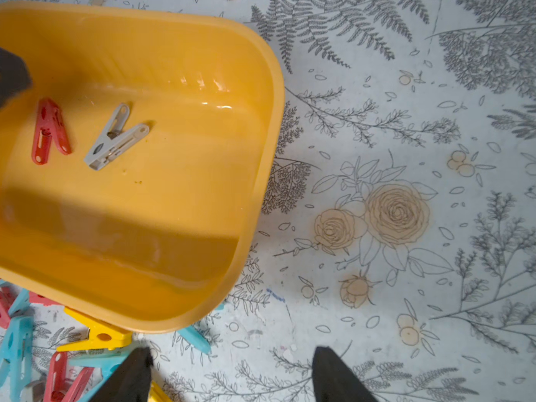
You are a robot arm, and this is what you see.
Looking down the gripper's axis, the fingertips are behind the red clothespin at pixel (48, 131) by 173 millimetres.
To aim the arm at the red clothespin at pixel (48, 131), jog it 165 millimetres to the left and 47 millimetres up.
